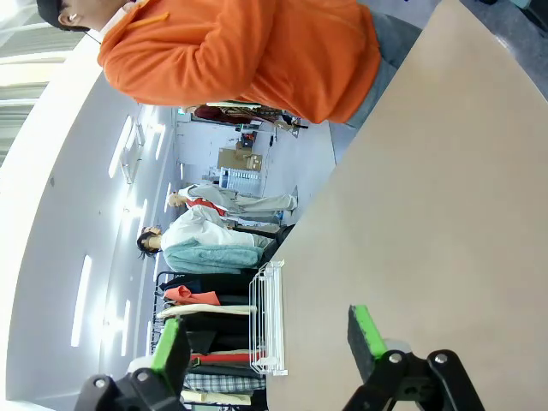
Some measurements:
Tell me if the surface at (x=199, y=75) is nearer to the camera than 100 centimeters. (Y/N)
Y
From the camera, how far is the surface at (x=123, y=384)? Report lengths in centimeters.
Roughly 9 centimeters.
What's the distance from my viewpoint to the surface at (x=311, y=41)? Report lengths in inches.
Depth: 25 inches.
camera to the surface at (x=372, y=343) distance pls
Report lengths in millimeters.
About 110 millimeters from the camera.
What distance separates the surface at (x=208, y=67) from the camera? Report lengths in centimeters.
It's roughly 59 centimeters from the lens.
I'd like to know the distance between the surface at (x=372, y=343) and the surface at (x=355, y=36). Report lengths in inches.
Roughly 29 inches.
